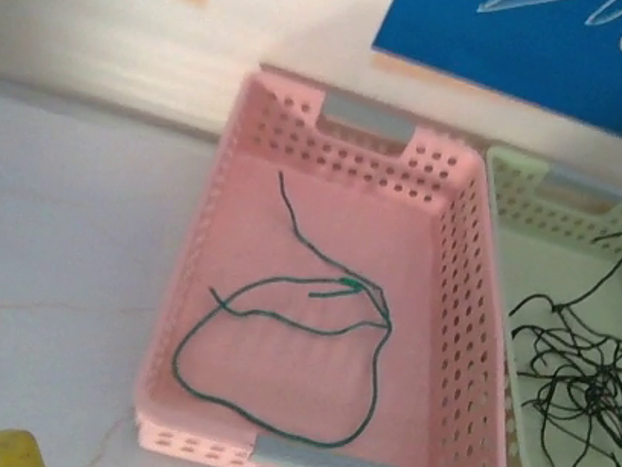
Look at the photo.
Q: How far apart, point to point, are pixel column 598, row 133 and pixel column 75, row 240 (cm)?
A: 43.4
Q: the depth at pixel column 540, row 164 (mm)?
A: 525
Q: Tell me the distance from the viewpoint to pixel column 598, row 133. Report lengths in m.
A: 0.510
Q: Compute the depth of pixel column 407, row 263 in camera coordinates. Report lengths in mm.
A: 509
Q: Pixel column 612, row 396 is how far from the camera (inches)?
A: 19.0
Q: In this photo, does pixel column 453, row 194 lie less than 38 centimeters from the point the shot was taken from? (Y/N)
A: N
